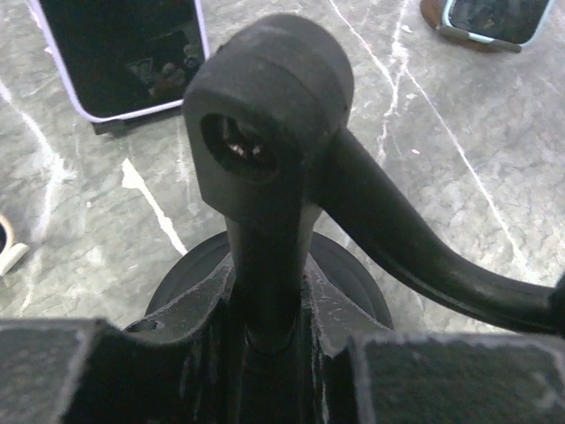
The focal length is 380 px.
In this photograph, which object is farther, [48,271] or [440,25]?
[440,25]

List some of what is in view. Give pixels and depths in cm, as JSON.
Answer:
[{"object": "base disc", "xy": [184, 274], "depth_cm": 18.2}]

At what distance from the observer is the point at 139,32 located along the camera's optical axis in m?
0.191

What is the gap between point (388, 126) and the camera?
0.262m

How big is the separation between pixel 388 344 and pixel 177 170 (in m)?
0.203

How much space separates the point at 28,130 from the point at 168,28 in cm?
10.3

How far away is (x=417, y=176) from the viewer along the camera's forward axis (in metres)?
0.242

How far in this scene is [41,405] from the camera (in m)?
0.032

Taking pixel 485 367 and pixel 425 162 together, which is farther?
pixel 425 162

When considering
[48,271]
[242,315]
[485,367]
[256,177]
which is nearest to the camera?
[485,367]

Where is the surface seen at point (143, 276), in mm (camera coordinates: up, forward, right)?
(-32, 187, -68)

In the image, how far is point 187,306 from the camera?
0.091 meters

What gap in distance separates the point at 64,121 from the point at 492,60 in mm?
331

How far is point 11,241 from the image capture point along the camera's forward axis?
17.0 cm

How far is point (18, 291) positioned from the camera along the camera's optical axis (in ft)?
0.577

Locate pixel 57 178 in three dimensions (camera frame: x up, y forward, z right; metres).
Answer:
(0.018, 0.209, -0.122)

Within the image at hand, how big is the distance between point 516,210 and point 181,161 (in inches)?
8.30

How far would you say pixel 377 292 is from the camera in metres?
0.187
